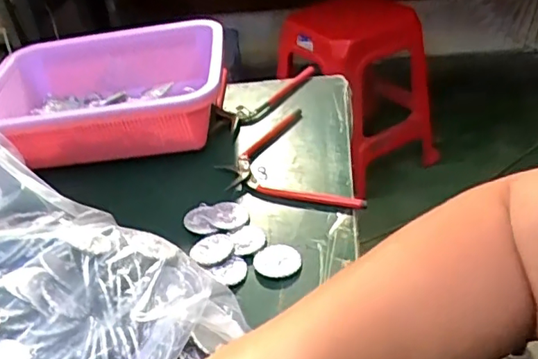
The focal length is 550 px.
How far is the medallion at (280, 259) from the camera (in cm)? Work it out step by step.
Opposite edges: (252, 261), (302, 261)
Actual size ≈ 4.0 cm
Size in the image = 302 - 252 = 50 px
Distance from the camera = focal length · actual size / size in the image = 550 · 4.0 / 50 = 44.0 cm
